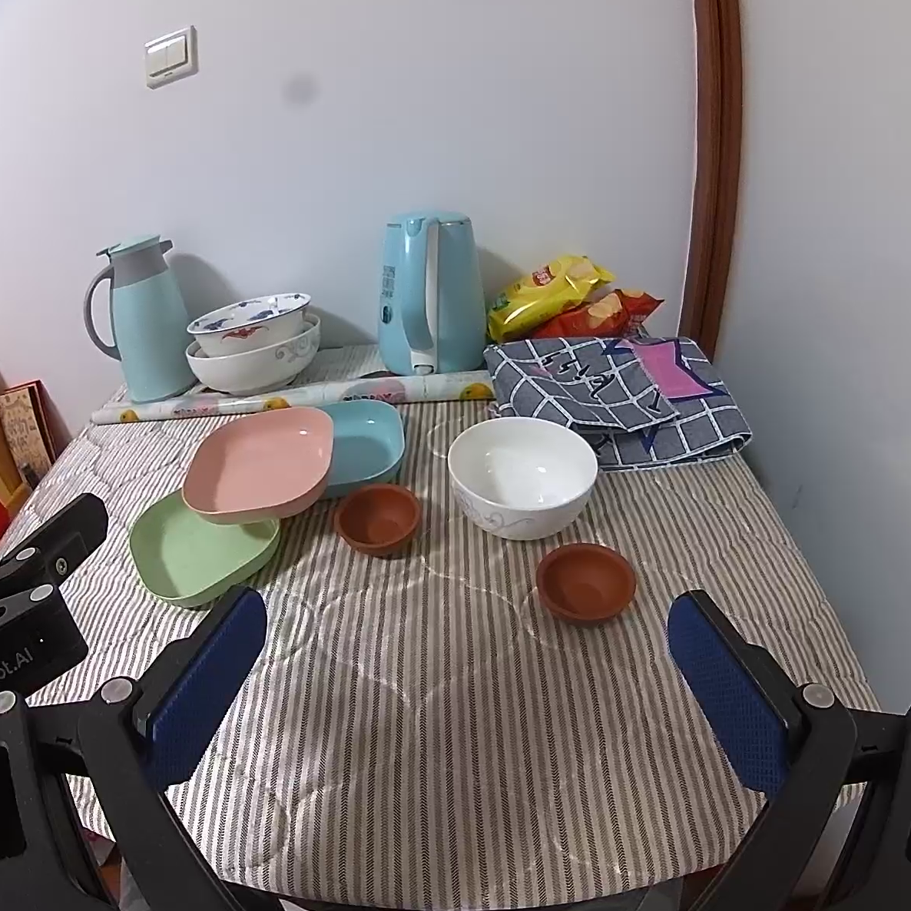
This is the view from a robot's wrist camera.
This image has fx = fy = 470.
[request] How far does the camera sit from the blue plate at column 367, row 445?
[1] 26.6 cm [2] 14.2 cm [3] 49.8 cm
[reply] 3
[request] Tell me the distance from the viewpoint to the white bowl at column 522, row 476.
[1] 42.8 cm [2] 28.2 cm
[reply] 1
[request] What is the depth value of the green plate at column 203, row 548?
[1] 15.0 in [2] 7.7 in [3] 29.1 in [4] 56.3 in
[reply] 1
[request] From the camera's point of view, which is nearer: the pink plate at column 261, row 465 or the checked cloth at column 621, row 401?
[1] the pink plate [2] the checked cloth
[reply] 1
